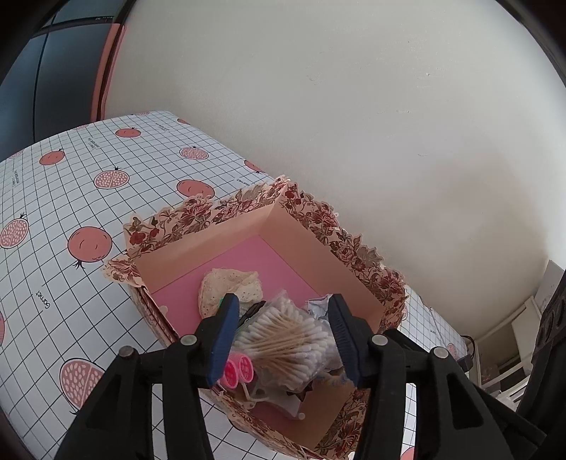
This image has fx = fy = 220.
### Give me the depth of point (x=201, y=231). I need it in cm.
Approx. 22.0 cm.

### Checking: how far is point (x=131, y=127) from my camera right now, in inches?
Approx. 16.5 in.

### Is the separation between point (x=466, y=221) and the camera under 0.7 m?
Yes.

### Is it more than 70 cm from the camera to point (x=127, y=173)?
No.

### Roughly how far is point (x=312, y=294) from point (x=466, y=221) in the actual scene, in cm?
Approx. 44.9 cm.

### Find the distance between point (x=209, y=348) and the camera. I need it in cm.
Approx. 7.2 cm.

